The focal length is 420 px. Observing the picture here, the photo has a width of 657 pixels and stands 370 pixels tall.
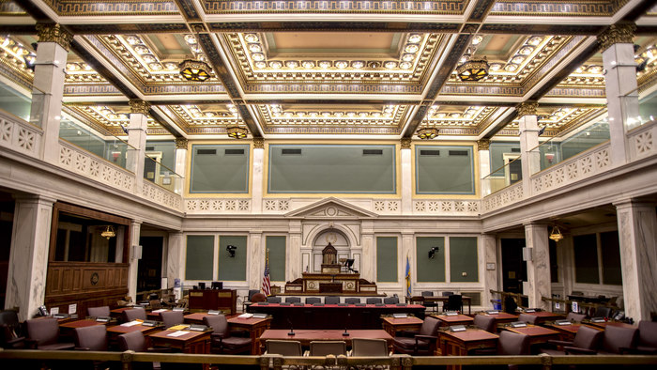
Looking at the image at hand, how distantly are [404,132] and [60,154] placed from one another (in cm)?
1302

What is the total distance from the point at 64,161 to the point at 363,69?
9145 millimetres

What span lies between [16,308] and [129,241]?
17.1ft

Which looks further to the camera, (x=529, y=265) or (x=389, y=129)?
(x=389, y=129)

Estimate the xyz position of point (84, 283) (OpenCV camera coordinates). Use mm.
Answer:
(-6597, 2656, 11453)

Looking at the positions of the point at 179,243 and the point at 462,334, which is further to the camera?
the point at 179,243

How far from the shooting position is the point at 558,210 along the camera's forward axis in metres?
12.1

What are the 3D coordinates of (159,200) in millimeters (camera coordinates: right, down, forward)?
(-6498, 594, 16219)

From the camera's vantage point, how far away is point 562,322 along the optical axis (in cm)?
865

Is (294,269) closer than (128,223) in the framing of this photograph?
No

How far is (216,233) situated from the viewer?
18969mm

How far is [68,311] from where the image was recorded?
35.1 feet

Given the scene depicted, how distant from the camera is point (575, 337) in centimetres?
730

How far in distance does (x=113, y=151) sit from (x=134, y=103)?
288cm

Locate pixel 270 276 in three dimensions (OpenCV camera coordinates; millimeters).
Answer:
(-2512, 3983, 18406)

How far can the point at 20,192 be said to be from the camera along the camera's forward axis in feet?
29.8

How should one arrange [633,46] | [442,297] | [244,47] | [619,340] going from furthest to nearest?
[442,297]
[244,47]
[633,46]
[619,340]

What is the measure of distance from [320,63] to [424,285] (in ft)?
34.4

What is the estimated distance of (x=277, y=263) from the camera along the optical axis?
18516 millimetres

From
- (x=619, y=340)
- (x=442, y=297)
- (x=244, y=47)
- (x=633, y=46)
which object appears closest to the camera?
(x=619, y=340)

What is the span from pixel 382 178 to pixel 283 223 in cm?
493

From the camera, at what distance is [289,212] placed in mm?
18562

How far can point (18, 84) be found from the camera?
29.8 ft
